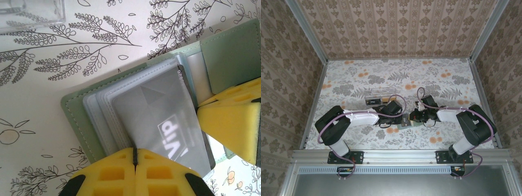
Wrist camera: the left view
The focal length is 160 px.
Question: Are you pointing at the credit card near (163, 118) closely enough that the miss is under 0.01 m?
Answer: No

